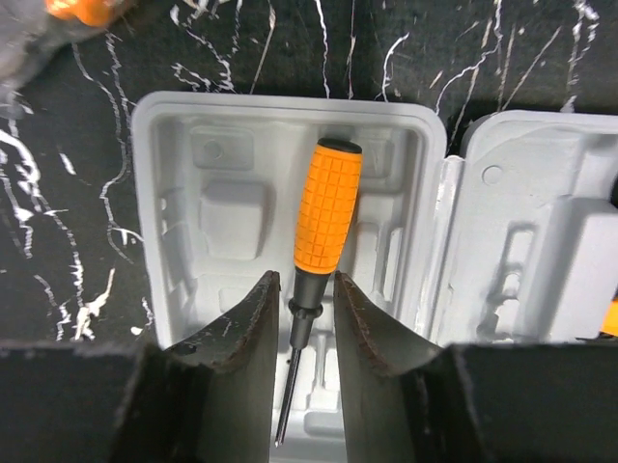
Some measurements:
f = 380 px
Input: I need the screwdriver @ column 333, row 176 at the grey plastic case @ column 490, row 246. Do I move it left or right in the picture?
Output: Right.
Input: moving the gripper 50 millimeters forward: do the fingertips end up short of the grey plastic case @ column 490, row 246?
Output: Nope.
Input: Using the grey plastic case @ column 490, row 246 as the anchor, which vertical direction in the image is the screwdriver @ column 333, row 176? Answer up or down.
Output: Up.
